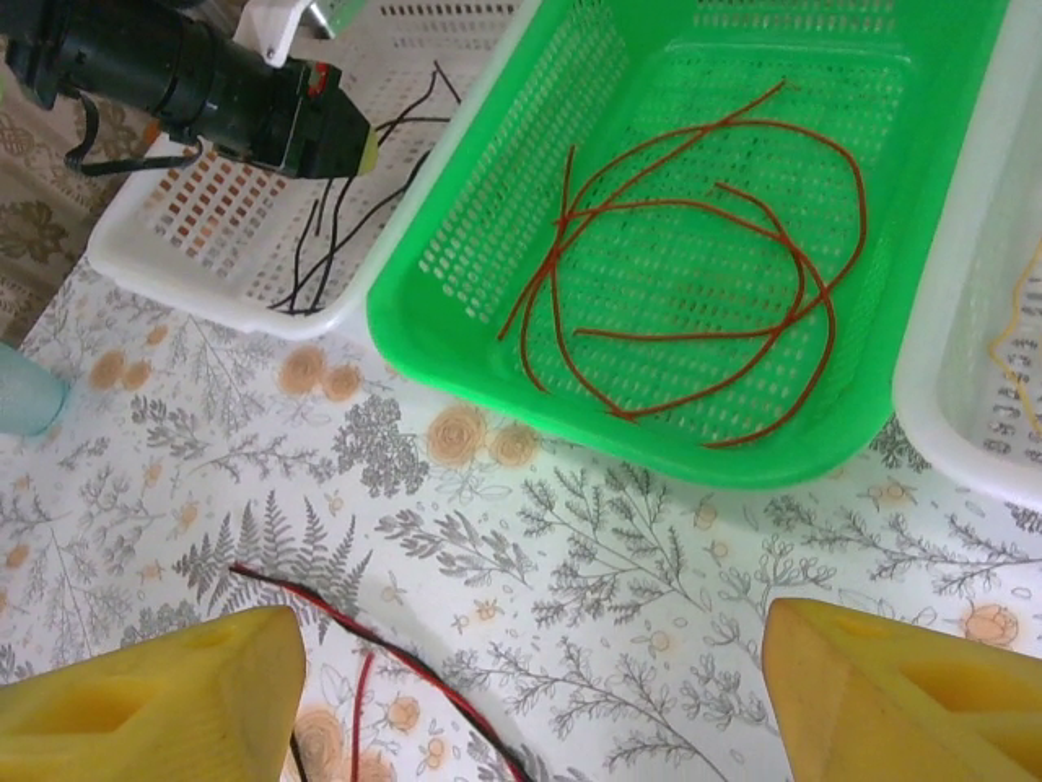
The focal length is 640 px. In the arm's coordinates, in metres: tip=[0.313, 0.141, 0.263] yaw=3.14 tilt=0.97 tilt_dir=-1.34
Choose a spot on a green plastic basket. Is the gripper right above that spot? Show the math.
Green plastic basket: pixel (598, 77)
Going straight down, the gripper lands at: (701, 699)
Offset right in the image ~ -0.008 m
Offset up in the image ~ 0.399 m
Image right, in the arm's axes = (cos(yaw), sin(yaw)) = (cos(3.14), sin(3.14)) = (-1.000, 0.002)
Image up, in the arm's axes = (-sin(yaw), cos(yaw)) = (-0.002, -1.000)
Move = offset right * image right + offset up * image up = -0.008 * (-1.000, 0.002) + 0.399 * (-0.002, -1.000) = (0.007, -0.399) m
New position = tip + move = (0.313, 0.141) + (0.007, -0.399) = (0.320, -0.258) m
Distance to move = sqrt(0.007**2 + (-0.399)**2) = 0.399 m
Lined up (within 0.02 m)? 0.399 >= 0.02, so no
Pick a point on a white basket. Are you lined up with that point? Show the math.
White basket: pixel (993, 202)
Going straight down, the gripper lands at: (701, 699)
Offset right in the image ~ 0.156 m
Offset up in the image ~ 0.178 m
Image right, in the arm's axes = (cos(yaw), sin(yaw)) = (cos(3.14), sin(3.14)) = (-1.000, 0.002)
Image up, in the arm's axes = (-sin(yaw), cos(yaw)) = (-0.002, -1.000)
Move = offset right * image right + offset up * image up = 0.156 * (-1.000, 0.002) + 0.178 * (-0.002, -1.000) = (-0.156, -0.178) m
New position = tip + move = (0.313, 0.141) + (-0.156, -0.178) = (0.157, -0.037) m
Distance to move = sqrt((-0.156)**2 + (-0.178)**2) = 0.237 m
Lined up (within 0.02 m)? 0.237 >= 0.02, so no
